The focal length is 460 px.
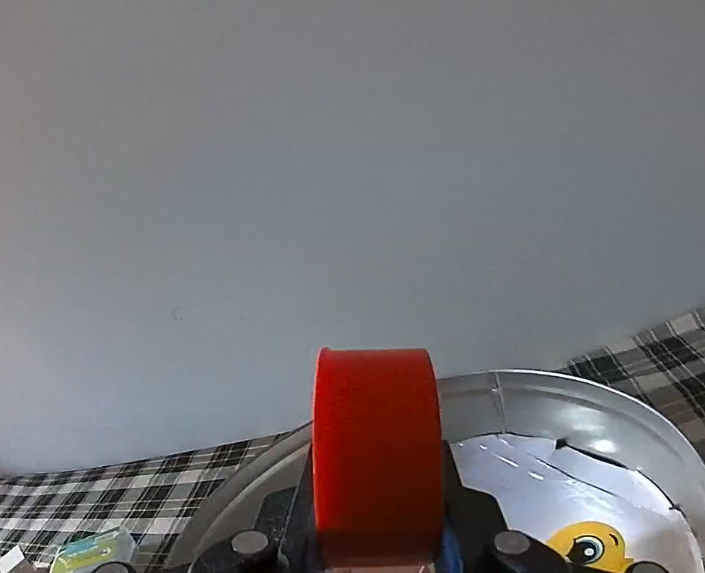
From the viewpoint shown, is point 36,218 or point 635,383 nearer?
point 635,383

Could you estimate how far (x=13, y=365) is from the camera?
1.556 ft

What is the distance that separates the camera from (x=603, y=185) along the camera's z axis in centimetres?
33.7

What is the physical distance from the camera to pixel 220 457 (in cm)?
42.4

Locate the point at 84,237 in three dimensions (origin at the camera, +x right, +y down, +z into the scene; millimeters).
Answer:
(-271, -56, 410)

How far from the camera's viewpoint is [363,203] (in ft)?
1.208

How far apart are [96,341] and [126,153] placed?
203 millimetres

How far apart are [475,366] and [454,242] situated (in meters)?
0.114

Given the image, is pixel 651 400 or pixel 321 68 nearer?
pixel 651 400

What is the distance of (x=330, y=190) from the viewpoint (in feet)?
1.208

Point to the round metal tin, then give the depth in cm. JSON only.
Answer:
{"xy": [632, 412], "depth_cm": 20.7}

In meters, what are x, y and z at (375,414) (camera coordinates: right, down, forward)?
(0.004, 0.025, 0.088)

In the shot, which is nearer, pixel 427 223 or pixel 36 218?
pixel 427 223

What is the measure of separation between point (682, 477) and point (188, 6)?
1.574 feet

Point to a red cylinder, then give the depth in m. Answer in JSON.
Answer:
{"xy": [376, 449], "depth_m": 0.084}

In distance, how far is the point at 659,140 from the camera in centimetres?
31.7

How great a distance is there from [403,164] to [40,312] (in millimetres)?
427

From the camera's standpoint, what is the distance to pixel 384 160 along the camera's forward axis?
35.6 cm

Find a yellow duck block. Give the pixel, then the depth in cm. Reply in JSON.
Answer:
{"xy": [591, 550], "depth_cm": 15.4}

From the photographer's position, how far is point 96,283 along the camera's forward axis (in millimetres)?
423
